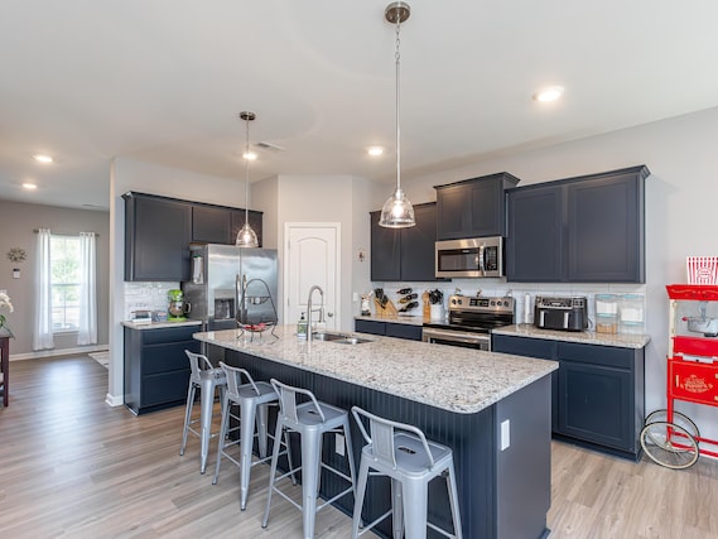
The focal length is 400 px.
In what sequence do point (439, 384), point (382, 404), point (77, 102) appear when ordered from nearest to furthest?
1. point (439, 384)
2. point (382, 404)
3. point (77, 102)

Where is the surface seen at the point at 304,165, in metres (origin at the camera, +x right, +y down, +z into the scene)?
(-0.65, -1.22, 4.66)

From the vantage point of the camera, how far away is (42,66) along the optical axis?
2452 mm

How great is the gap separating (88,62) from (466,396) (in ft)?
9.51

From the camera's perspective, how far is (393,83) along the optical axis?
9.03ft

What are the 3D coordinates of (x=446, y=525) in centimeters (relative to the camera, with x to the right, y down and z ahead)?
(42, 124, 195)

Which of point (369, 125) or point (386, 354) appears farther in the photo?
point (369, 125)

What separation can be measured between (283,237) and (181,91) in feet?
7.79

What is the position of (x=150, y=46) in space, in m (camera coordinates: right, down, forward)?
(-1.21, -1.30, 2.26)

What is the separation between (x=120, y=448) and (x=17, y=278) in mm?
5245

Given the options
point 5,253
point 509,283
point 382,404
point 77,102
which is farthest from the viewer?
point 5,253

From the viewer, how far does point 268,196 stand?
5.21 meters

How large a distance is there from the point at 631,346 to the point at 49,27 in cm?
427

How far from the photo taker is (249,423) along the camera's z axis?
96.1 inches

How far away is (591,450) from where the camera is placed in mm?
3313

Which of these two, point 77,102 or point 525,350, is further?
point 525,350

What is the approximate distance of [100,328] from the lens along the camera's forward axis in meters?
7.35

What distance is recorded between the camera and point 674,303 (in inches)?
122

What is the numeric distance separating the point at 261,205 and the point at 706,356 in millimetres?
4726

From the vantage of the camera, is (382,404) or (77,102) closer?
(382,404)

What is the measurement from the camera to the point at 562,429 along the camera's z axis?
11.2 feet

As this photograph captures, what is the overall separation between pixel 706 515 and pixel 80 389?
6036 mm

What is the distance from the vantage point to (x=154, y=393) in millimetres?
4019
